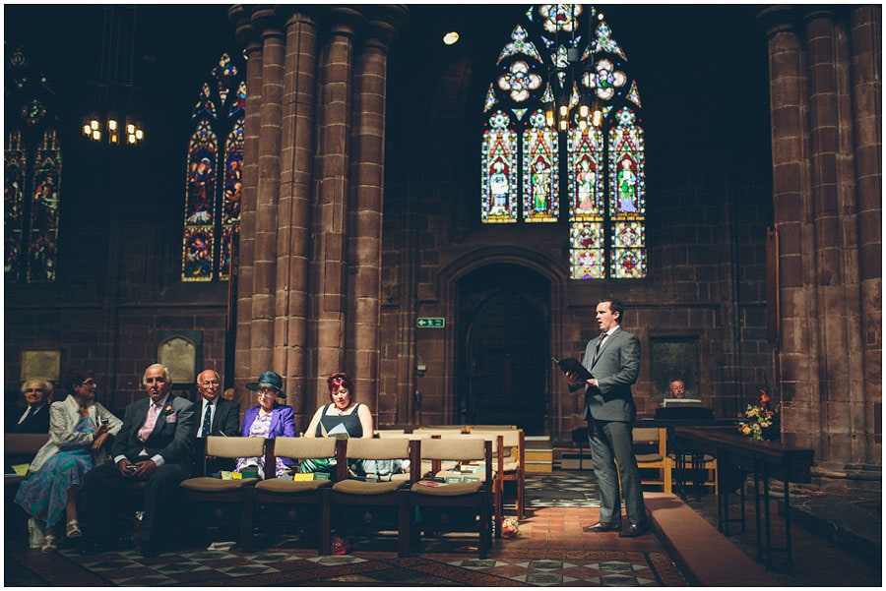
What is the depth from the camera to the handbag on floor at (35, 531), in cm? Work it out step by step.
Edges: (34, 518), (36, 549)
True size across the line of sight ≈ 23.2 cm
Apparent size = sqrt((36 - 34)^2 + (549 - 518)^2) = 31 px
Focal length ≈ 860 px
Depth = focal length * true size / apparent size = 860 * 23.2 / 31 = 643.6 cm
